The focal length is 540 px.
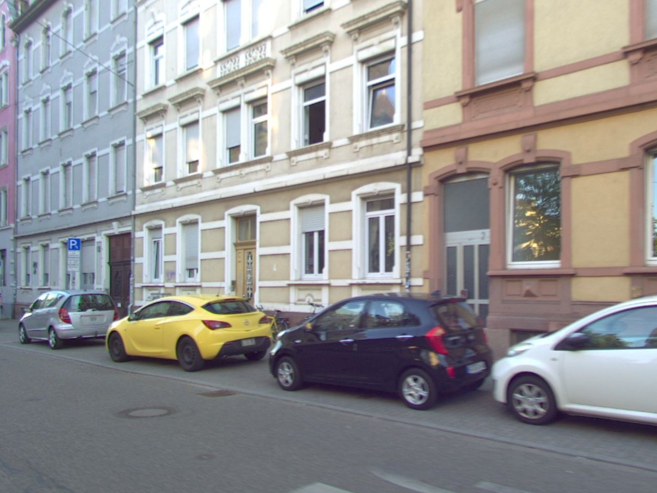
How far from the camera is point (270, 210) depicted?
1601 cm

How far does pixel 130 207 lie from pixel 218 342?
13.5 m

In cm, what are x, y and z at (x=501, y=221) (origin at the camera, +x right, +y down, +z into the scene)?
(353, -50, 1087)

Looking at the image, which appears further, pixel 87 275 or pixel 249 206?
pixel 87 275

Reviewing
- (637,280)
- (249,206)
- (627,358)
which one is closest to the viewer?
(627,358)

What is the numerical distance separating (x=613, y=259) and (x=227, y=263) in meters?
11.5

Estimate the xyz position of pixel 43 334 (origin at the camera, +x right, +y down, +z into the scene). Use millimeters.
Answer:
(-7920, 2393, 15681)

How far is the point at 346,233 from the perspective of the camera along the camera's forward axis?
1388cm

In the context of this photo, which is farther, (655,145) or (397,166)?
(397,166)

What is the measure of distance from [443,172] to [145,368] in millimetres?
7512

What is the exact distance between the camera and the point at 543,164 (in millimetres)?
10525

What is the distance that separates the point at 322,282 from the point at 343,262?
825 millimetres

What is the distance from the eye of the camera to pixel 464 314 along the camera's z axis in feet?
25.1

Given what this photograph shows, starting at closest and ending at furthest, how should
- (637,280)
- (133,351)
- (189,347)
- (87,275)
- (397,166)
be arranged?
(637,280) → (189,347) → (133,351) → (397,166) → (87,275)

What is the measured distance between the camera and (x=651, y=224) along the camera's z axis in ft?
30.0

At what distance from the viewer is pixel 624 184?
9.28 meters

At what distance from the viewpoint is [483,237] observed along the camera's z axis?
37.3 feet

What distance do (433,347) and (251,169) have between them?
1113 centimetres

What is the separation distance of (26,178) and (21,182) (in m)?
0.84

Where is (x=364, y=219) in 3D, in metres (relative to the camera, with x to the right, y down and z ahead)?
(0.94, -0.64, 13.73)

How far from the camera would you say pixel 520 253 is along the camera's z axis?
11530mm

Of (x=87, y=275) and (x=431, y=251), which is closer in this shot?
(x=431, y=251)

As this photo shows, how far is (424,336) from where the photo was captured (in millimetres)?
6670
